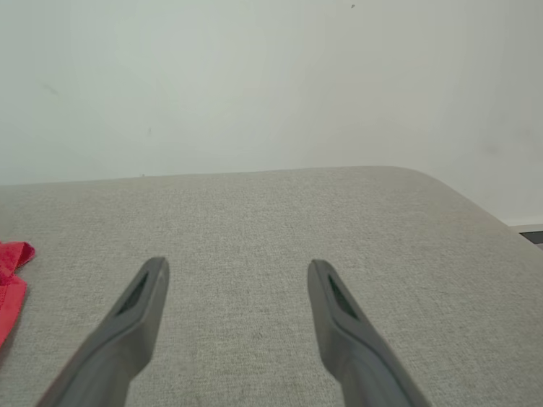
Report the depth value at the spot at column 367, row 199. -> Roughly 393 mm from the viewpoint.
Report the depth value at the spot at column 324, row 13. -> Roughly 616 mm from the viewpoint.
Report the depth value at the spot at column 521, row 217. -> Roughly 915 mm from the viewpoint.
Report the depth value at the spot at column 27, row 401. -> Roughly 164 mm from the viewpoint.
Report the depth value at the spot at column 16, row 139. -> Roughly 624 mm from the viewpoint.
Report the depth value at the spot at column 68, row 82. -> Roughly 597 mm from the viewpoint.
